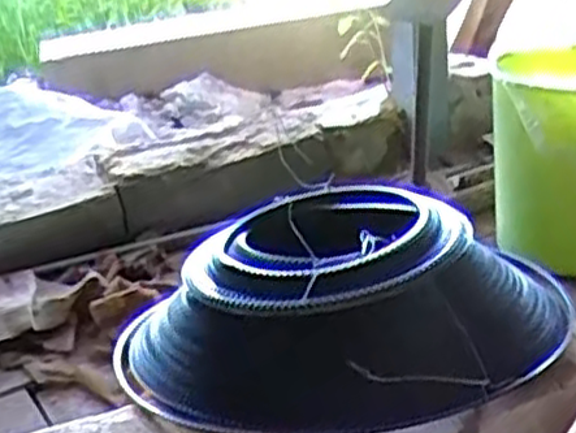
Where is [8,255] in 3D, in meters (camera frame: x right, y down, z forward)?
(-0.425, 0.059, 1.370)

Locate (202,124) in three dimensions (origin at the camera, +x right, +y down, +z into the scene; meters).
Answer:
(-0.205, -0.221, 2.138)

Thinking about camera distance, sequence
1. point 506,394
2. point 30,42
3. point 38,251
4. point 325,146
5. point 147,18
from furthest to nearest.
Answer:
point 147,18
point 30,42
point 325,146
point 38,251
point 506,394

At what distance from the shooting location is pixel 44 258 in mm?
1368

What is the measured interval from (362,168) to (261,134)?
19.4 cm

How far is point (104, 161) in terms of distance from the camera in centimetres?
152.7

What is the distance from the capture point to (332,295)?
3.025 ft

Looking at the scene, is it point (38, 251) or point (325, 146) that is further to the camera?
point (325, 146)

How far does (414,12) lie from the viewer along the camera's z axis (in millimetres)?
1490

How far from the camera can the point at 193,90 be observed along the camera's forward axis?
2.093m

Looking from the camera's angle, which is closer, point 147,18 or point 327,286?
point 327,286

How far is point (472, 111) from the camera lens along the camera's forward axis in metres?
1.723

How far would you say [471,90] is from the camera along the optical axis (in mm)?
1712

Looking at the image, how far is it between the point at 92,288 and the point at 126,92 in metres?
0.848

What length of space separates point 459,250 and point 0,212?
74.8 cm

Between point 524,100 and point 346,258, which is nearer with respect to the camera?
point 346,258

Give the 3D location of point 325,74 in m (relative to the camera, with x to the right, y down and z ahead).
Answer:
(0.096, -0.360, 2.260)

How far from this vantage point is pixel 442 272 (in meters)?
0.941

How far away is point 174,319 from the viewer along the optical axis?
104.2 cm

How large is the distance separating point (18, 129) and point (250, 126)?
49.6cm

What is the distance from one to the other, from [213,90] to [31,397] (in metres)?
1.128

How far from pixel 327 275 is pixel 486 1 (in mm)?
1415

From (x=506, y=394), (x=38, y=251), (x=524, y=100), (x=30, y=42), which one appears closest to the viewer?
(x=506, y=394)
